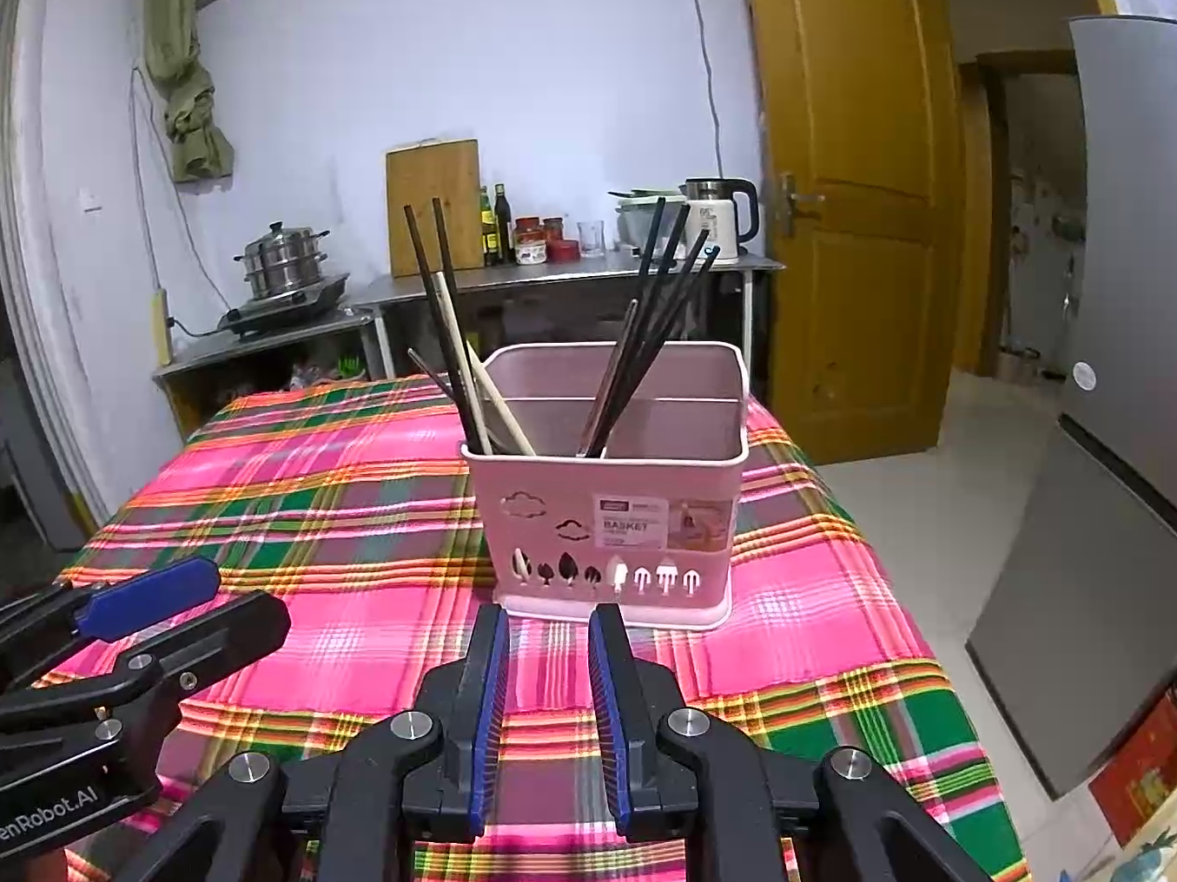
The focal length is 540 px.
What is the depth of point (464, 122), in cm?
141.6
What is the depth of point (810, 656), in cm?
25.7
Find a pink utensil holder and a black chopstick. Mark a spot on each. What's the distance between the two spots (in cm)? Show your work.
Pink utensil holder: pixel (636, 525), depth ≈ 27.0 cm
Black chopstick: pixel (428, 286), depth ≈ 25.1 cm
Offset in the image plane ≈ 15.9 cm
Depth offset = 27.0 - 25.1 = 1.9 cm
Straight-line distance = √(offset in the image plane² + depth offset²) = √(15.9² + 1.9²) = 16.0 cm
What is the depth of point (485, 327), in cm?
165.8
